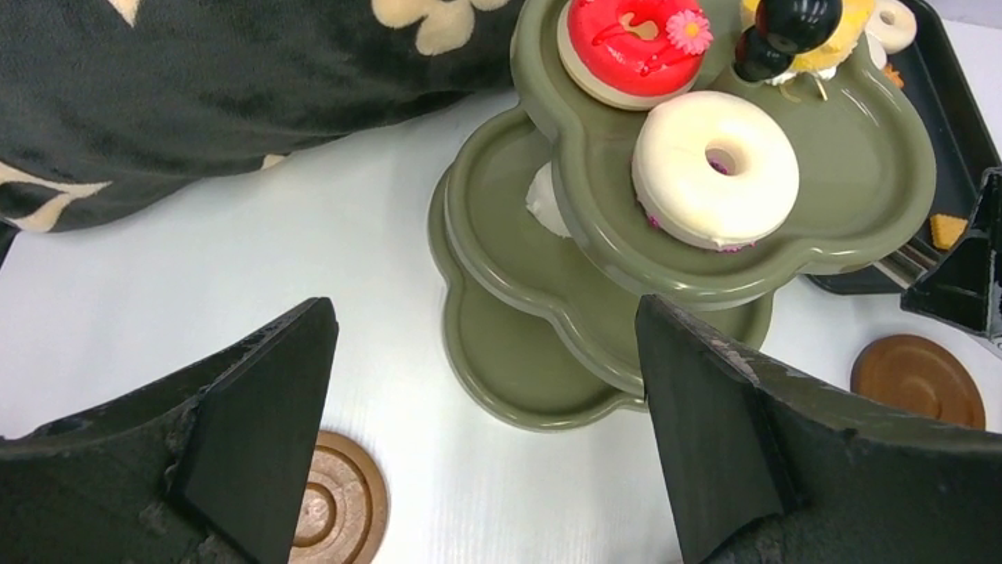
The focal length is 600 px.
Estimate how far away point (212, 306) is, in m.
0.458
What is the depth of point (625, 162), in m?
0.260
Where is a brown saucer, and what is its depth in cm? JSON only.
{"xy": [908, 373], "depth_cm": 49.5}
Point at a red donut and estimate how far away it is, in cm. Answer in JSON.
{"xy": [632, 28], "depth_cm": 27.2}
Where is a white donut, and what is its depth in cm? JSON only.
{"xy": [717, 210], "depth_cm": 23.1}
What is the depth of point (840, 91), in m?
0.294
